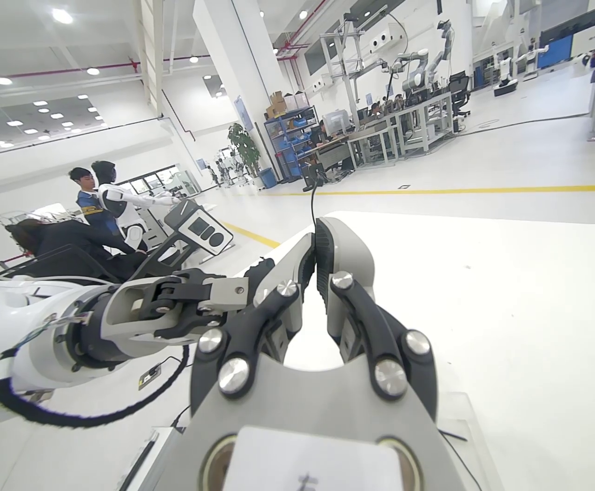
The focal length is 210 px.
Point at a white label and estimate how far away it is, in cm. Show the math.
Location: (267, 459)
Edge pixels: (231, 458), (398, 458)
Span in pixels = 398 − 231 = 167 px
Actual span ≈ 3.5 cm
Depth = focal length × actual span ÷ span in pixels = 210 × 3.5 ÷ 167 = 4.4 cm
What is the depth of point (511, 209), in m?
1.615
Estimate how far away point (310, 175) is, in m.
4.245
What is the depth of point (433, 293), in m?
0.341
